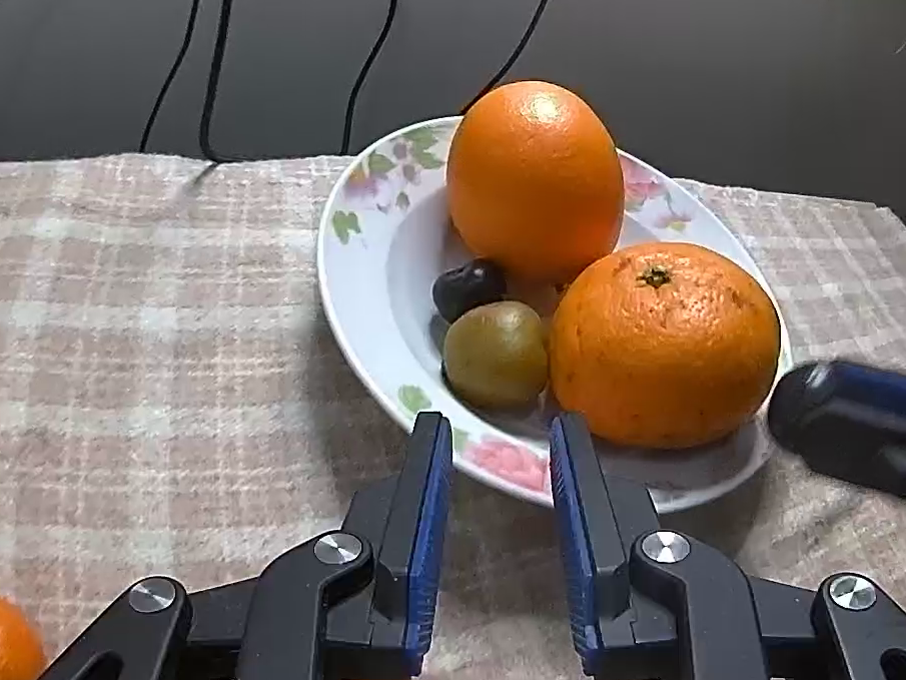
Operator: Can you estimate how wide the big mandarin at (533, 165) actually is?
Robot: 0.061 meters
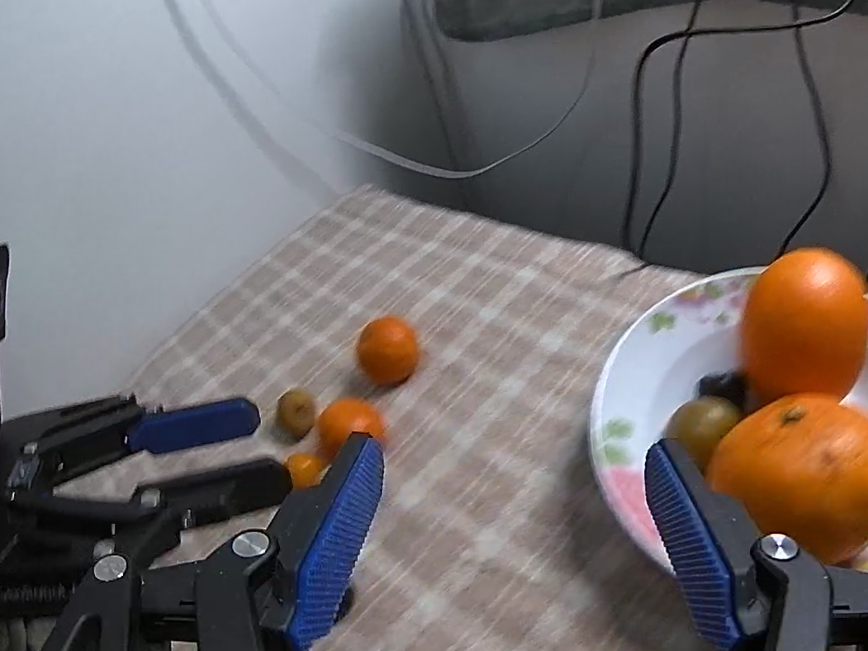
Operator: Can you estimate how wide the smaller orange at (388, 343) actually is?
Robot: 0.038 meters
